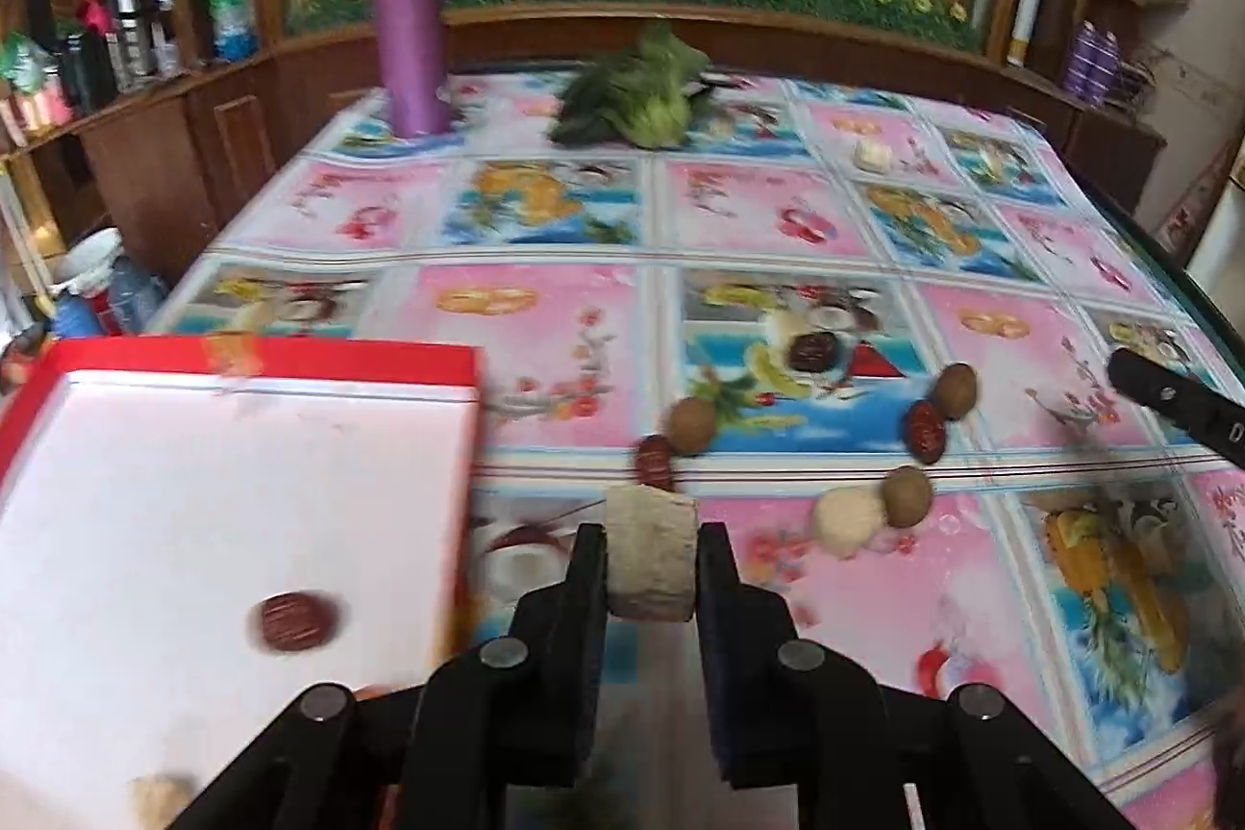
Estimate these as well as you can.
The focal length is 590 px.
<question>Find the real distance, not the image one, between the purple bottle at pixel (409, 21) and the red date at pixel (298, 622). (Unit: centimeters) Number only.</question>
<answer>46.3</answer>
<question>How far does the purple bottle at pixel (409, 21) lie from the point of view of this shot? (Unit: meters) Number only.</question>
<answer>0.395</answer>
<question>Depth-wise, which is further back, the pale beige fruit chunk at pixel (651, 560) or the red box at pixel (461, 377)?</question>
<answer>red box</answer>
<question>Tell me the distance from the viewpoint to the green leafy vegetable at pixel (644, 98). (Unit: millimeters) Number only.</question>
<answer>407</answer>
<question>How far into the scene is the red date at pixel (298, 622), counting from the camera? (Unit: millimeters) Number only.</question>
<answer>150</answer>
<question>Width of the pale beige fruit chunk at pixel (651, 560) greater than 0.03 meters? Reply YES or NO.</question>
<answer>NO.</answer>
